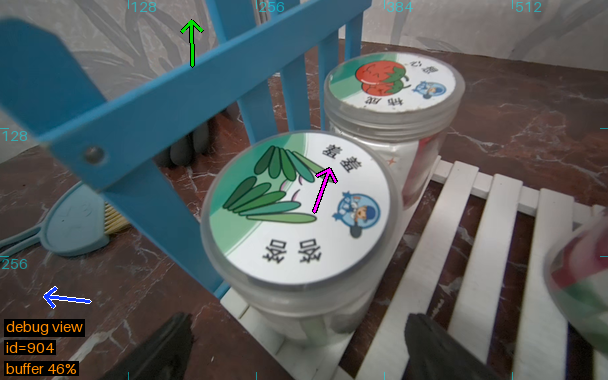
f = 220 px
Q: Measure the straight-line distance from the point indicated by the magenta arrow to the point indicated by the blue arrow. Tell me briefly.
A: Close to 27.4 cm.
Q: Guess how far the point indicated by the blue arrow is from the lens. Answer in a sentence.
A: The depth is 19.1 cm.
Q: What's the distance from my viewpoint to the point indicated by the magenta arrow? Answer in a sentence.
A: The point indicated by the magenta arrow sits about 10.2 cm away.
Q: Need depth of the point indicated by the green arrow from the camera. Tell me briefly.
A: Close to 53.2 cm.
